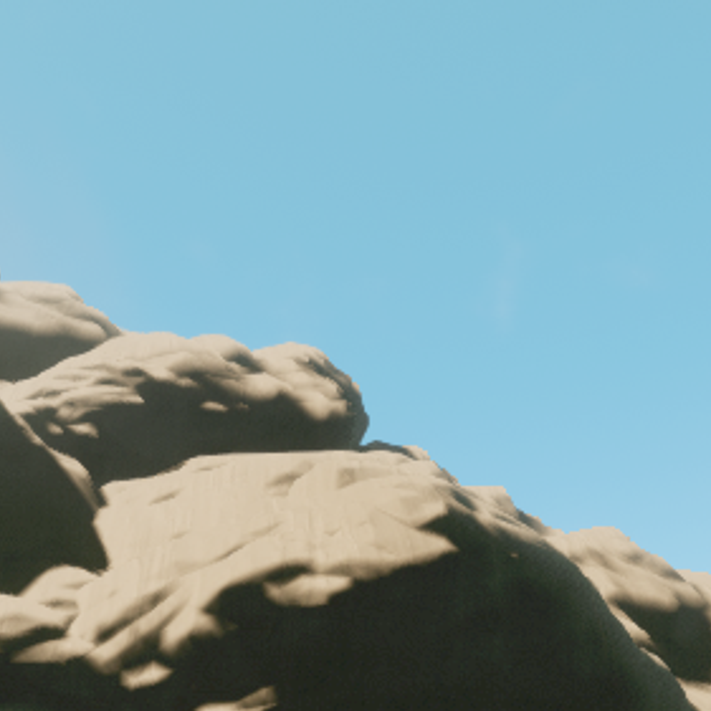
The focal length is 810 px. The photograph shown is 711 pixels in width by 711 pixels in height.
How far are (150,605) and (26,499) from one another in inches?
590

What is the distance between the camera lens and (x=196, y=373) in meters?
69.6

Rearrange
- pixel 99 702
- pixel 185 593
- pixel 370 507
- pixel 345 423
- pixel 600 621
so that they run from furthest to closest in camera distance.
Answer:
pixel 345 423
pixel 600 621
pixel 370 507
pixel 185 593
pixel 99 702

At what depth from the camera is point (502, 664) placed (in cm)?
4647

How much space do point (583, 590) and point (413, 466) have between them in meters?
13.6

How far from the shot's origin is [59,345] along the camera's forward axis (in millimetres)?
79387

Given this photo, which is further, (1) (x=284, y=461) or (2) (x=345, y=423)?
(2) (x=345, y=423)

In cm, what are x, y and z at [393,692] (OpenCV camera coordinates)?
(197, 1717, 4109)

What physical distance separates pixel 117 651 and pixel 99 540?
10.7 metres

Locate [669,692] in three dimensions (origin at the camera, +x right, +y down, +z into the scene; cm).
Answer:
(2162, 2325, 5501)

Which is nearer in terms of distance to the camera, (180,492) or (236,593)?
(236,593)

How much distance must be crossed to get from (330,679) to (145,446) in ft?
95.9

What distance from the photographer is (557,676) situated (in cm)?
4767

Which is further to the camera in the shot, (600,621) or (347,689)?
(600,621)

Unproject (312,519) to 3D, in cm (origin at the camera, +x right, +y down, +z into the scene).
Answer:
(-239, 942, 4604)

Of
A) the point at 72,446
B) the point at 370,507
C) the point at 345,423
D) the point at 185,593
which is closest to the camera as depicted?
the point at 185,593

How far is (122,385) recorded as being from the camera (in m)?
63.4

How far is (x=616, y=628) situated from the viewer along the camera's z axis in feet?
171

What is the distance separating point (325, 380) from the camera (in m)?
79.6

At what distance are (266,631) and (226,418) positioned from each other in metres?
28.2

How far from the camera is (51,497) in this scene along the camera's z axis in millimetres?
51889

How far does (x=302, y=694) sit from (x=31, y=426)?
97.6 ft

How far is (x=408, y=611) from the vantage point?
42868 millimetres
